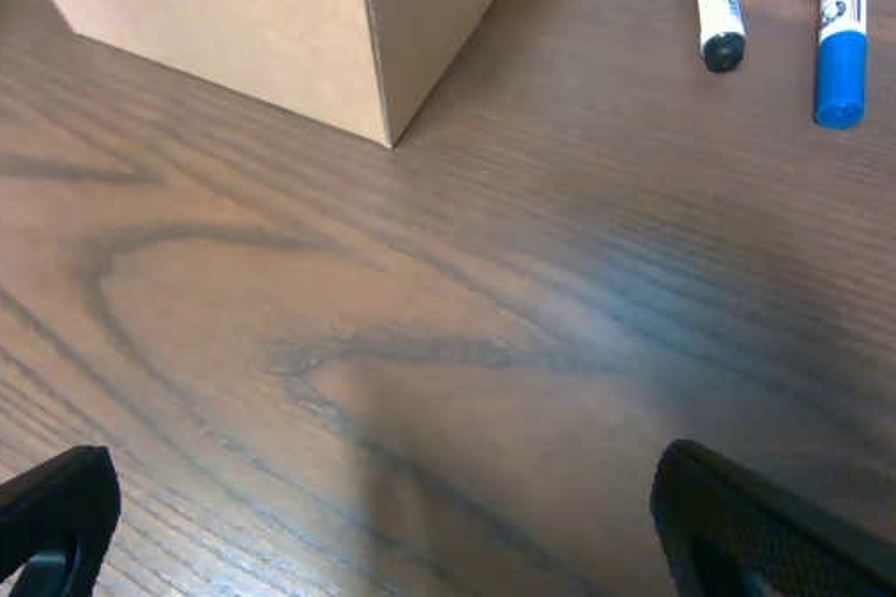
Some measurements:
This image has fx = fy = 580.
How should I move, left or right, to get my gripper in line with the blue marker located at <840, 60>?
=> right
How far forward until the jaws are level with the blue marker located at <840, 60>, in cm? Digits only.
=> 16.3
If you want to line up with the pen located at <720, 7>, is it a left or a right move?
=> right
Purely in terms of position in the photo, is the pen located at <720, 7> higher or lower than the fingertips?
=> higher
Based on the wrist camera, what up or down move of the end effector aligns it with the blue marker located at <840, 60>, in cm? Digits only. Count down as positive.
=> -5.6
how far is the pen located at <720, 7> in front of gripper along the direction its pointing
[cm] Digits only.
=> 19.0
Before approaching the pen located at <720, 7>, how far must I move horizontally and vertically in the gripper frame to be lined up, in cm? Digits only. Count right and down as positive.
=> 14.1, -7.5
